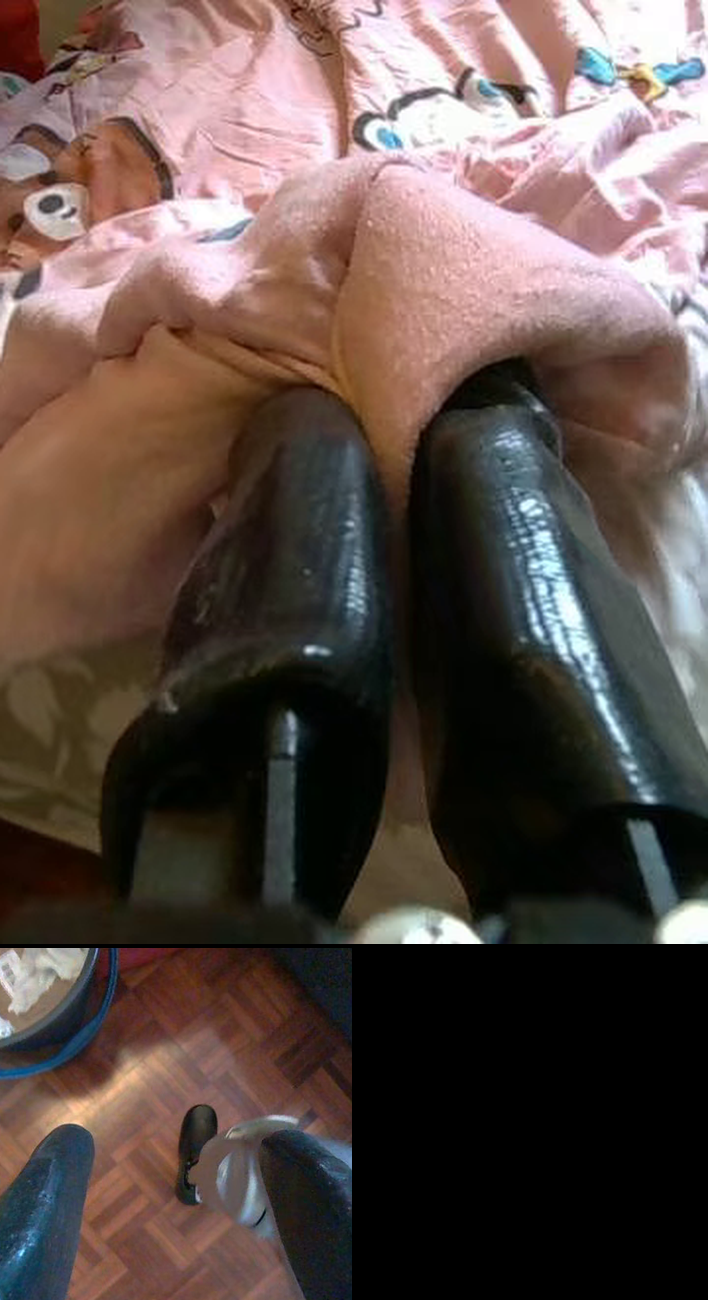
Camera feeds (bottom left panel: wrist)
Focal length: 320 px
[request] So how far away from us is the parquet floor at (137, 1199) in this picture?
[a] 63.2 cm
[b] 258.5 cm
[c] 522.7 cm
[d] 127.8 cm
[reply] a
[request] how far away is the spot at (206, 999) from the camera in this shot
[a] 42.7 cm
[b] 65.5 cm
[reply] b
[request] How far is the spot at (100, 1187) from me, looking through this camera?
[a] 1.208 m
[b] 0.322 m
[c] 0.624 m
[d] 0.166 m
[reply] c
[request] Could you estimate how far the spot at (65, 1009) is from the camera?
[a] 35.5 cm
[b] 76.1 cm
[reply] a
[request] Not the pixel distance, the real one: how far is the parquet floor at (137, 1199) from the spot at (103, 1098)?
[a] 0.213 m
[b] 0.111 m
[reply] a
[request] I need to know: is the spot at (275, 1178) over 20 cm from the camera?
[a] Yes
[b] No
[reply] b
